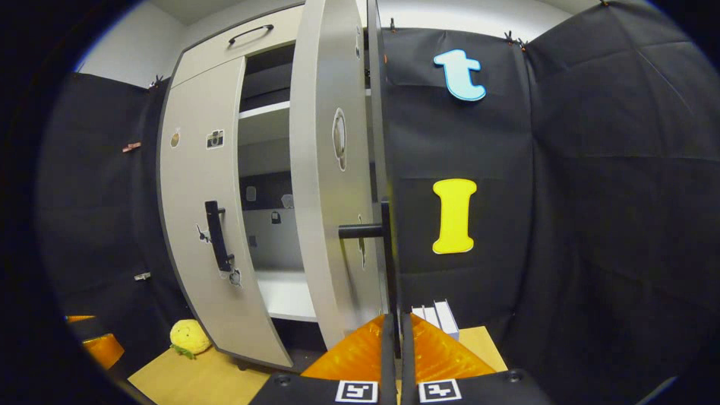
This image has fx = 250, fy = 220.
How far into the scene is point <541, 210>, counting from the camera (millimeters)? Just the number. 772
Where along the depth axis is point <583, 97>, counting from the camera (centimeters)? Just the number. 51.2
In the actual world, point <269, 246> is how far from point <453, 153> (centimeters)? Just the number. 72.2
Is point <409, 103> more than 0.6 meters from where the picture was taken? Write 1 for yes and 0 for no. 1
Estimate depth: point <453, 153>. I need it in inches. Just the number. 32.5
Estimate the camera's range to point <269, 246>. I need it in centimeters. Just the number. 68.8
